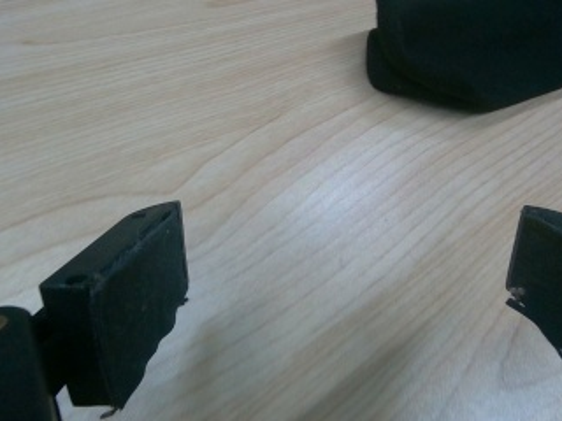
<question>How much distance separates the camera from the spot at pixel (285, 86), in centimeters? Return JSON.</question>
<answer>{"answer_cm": 18.0}</answer>
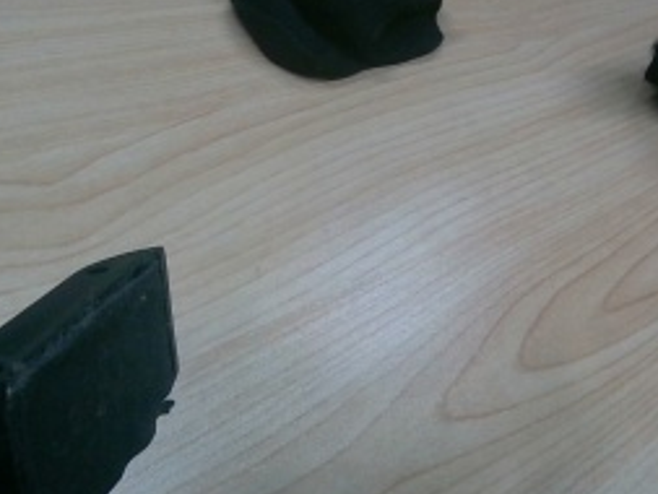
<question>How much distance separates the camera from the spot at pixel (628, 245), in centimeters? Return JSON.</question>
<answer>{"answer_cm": 18.5}</answer>
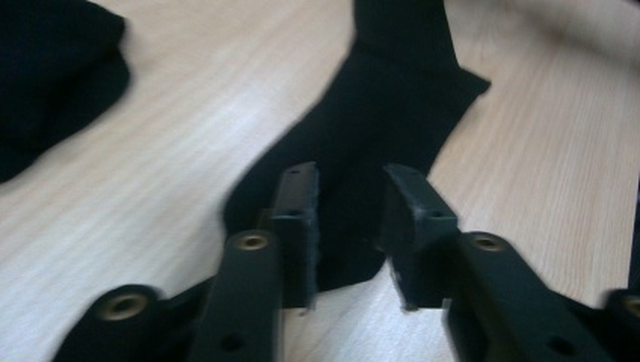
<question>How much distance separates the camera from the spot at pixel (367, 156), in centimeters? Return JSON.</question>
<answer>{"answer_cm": 17.2}</answer>
